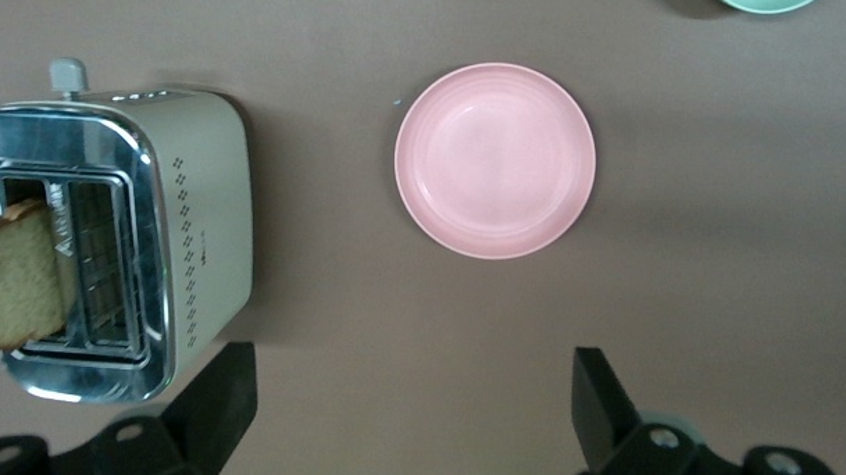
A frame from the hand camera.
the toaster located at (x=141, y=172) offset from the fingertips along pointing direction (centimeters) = 24.1
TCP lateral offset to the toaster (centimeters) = left by 22.1
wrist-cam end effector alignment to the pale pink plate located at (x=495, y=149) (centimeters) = right by 5.7, up by 5.2
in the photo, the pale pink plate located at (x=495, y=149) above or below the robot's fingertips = above
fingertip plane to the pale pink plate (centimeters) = 39.8
